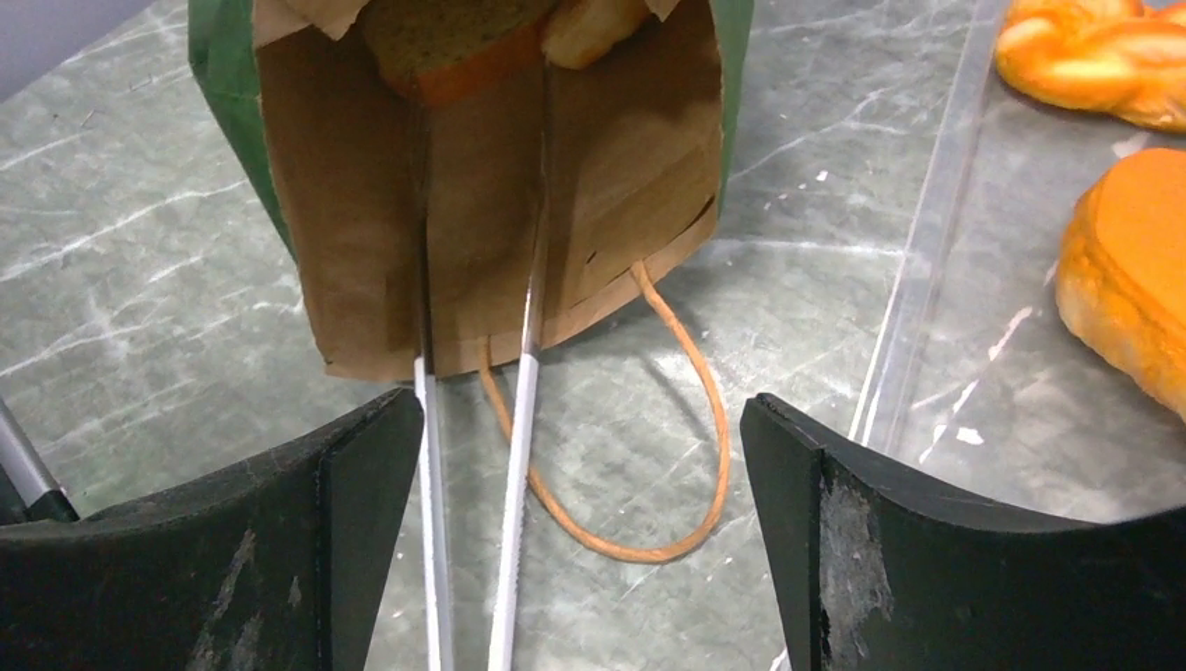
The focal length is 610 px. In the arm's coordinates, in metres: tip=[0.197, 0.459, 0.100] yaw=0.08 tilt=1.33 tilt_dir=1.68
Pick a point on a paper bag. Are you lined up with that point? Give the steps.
Paper bag: at (669, 133)
Going straight down, the gripper lands at: (614, 488)
Gap right in the image ≈ 0.028 m
Gap up in the image ≈ 0.144 m
Image right, in the arm's axes = (cos(yaw), sin(yaw)) = (cos(0.08), sin(0.08)) = (0.997, 0.080)
Image up, in the arm's axes = (-sin(yaw), cos(yaw)) = (-0.080, 0.997)
Move = gap right · image right + gap up · image up = 0.028 · (0.997, 0.080) + 0.144 · (-0.080, 0.997) = (0.016, 0.146) m
New position = tip + move = (0.197, 0.459) + (0.016, 0.146) = (0.213, 0.605) m
Distance to move = √(0.016² + 0.146²) = 0.147 m
Lined up (within 0.02 m)? 0.147 ≥ 0.02, so no
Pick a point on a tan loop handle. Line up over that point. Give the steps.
Tan loop handle: at (639, 555)
Going straight down, the gripper lands at: (614, 488)
Gap right in the image ≈ 0.009 m
Gap up in the image ≈ -0.025 m
Image right, in the arm's axes = (cos(yaw), sin(yaw)) = (cos(0.08), sin(0.08)) = (0.997, 0.080)
Image up, in the arm's axes = (-sin(yaw), cos(yaw)) = (-0.080, 0.997)
Move = gap right · image right + gap up · image up = 0.009 · (0.997, 0.080) + (-0.025) · (-0.080, 0.997) = (0.011, -0.024) m
New position = tip + move = (0.197, 0.459) + (0.011, -0.024) = (0.208, 0.435) m
Distance to move = √(0.011² + (-0.024)²) = 0.026 m
Lined up before the move (within 0.02 m)? 0.026 ≥ 0.02, so no
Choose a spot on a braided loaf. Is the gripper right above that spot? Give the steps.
Braided loaf: at (1088, 52)
Going straight down, the gripper lands at: (614, 488)
Gap right in the image ≈ 0.213 m
Gap up in the image ≈ 0.180 m
Image right, in the arm's axes = (cos(yaw), sin(yaw)) = (cos(0.08), sin(0.08)) = (0.997, 0.080)
Image up, in the arm's axes = (-sin(yaw), cos(yaw)) = (-0.080, 0.997)
Move = gap right · image right + gap up · image up = 0.213 · (0.997, 0.080) + 0.180 · (-0.080, 0.997) = (0.198, 0.196) m
New position = tip + move = (0.197, 0.459) + (0.198, 0.196) = (0.395, 0.655) m
Distance to move = √(0.198² + 0.196²) = 0.279 m
Lined up (within 0.02 m)? 0.279 ≥ 0.02, so no
